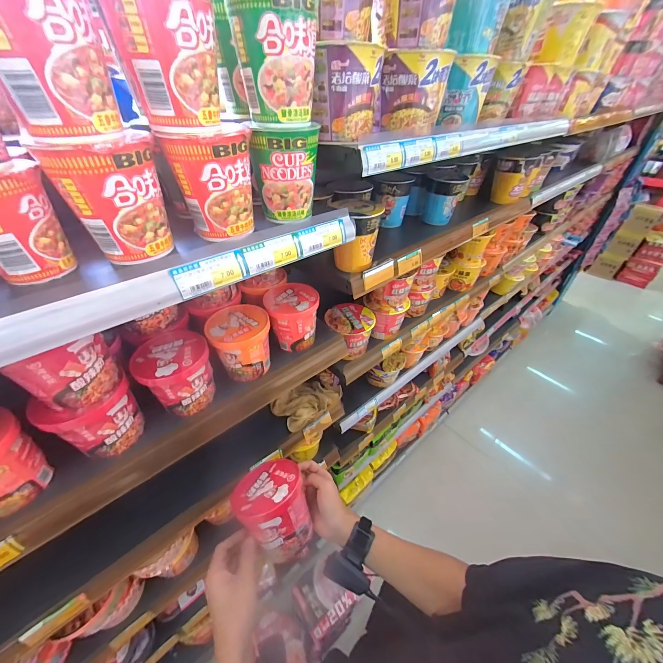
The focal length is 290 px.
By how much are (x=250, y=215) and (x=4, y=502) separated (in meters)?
0.501

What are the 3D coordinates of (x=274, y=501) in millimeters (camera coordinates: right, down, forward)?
(-87, 259, 438)

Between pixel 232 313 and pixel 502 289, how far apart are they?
148.1cm

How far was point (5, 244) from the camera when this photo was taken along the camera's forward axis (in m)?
0.288

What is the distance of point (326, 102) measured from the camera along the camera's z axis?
0.411 meters

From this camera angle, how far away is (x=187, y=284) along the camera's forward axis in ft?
1.149

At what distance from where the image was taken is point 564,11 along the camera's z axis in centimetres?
67.1

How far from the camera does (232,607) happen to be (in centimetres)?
38.3

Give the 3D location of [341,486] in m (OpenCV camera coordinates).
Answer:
(0.041, 0.649, 1.205)

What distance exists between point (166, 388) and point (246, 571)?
0.291 m

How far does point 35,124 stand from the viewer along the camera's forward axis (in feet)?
0.850

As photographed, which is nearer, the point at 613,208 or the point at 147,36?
the point at 147,36

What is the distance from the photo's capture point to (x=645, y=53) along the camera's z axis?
106.0 cm

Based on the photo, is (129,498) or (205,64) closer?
(205,64)

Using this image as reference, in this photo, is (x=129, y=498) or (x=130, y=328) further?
(x=129, y=498)

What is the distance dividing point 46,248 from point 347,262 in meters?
0.444

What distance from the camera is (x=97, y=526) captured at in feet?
2.312

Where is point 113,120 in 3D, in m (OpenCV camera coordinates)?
(-0.216, -0.209, 0.285)

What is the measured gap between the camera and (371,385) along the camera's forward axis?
1.039 m

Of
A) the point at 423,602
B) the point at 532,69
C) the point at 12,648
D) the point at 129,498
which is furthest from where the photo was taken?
the point at 129,498

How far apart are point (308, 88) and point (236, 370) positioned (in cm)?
44.7

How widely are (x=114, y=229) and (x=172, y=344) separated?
218 millimetres

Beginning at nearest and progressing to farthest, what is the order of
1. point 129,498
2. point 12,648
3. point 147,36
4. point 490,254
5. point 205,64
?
point 147,36, point 205,64, point 12,648, point 129,498, point 490,254
